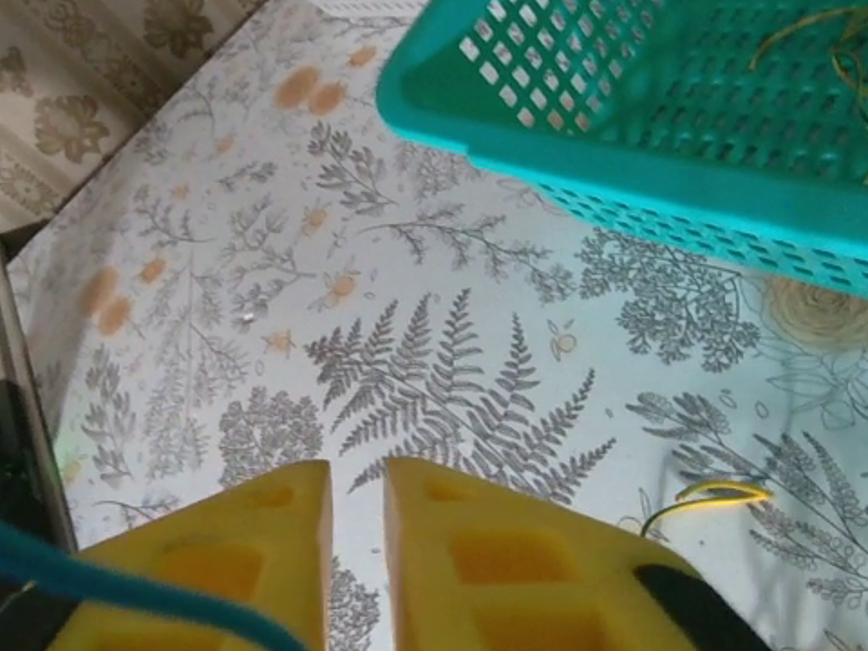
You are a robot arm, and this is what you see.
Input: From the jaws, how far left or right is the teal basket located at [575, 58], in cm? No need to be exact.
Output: 10cm to the right.
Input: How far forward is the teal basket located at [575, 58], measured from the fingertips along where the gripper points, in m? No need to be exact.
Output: About 0.24m.
